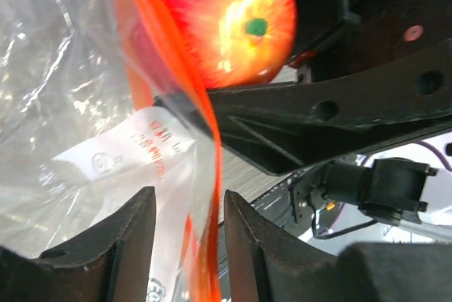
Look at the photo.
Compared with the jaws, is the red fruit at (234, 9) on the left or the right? Right.
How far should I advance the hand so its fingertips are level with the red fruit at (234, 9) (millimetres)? 41 millimetres.
